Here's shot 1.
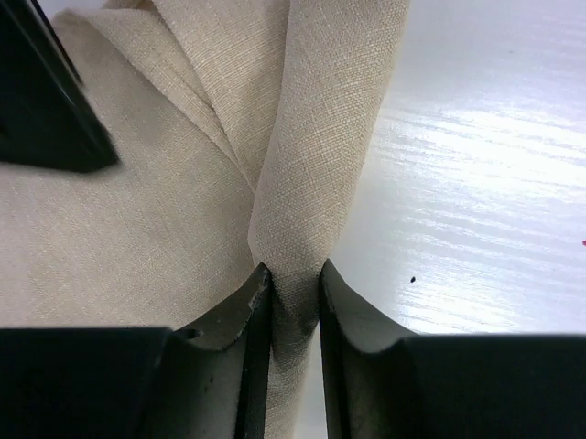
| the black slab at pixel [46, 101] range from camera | 9.3 centimeters |
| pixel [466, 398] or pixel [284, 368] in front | Pixel [466, 398] |
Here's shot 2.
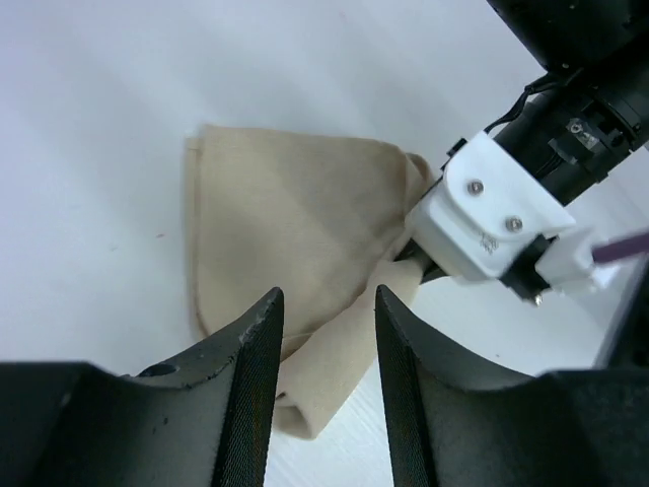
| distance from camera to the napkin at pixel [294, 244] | 30.1 centimeters |
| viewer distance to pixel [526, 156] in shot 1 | 13.6 centimeters |
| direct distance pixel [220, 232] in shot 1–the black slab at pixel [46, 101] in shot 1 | 8.5 centimeters |
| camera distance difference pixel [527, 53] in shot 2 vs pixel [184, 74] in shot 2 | 19.5 centimeters |
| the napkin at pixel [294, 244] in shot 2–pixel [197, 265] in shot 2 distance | 7.2 centimeters |
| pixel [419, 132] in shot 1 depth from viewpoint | 14.3 centimeters |
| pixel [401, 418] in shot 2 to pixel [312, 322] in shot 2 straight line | 19.8 centimeters |
